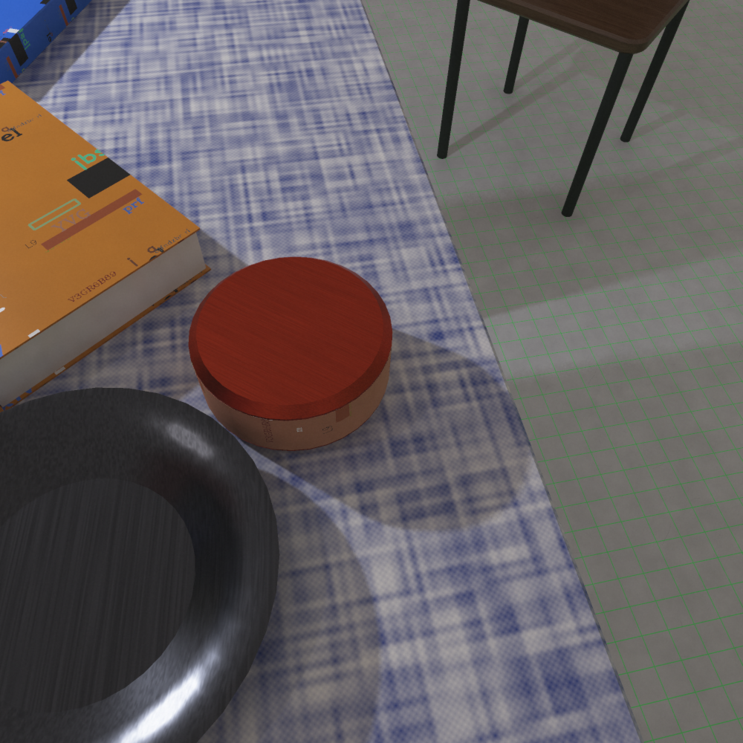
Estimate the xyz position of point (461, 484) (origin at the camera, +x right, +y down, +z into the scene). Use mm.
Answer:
(37, 47, 263)

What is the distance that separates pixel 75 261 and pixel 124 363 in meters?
0.05

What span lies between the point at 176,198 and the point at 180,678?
0.818 feet

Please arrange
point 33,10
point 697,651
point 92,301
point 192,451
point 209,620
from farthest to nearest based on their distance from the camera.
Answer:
point 697,651, point 33,10, point 92,301, point 192,451, point 209,620

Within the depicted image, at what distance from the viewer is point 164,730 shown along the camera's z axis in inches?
7.75

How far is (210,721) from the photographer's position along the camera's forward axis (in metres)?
0.20

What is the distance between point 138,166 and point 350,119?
0.430 ft

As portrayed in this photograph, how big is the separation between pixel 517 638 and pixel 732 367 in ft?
4.49

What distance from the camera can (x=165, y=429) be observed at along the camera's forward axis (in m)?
0.26

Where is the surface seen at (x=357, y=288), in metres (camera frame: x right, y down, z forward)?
(-0.006, -0.036, 0.274)

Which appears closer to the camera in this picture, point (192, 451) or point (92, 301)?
point (192, 451)

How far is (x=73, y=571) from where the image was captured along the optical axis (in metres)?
0.23

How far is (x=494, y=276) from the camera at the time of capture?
59.43 inches

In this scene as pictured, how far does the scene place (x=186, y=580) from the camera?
0.770 feet

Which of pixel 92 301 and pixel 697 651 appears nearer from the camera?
pixel 92 301

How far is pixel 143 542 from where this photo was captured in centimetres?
24.2

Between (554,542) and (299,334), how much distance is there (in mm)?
131

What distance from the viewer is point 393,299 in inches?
12.49

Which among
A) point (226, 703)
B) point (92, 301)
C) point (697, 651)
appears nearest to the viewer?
point (226, 703)

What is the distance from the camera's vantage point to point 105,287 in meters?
0.28

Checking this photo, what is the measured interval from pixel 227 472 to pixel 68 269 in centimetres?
12.3

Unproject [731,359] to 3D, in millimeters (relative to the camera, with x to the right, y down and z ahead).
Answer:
(791, -27, 1392)

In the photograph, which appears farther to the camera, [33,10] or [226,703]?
[33,10]
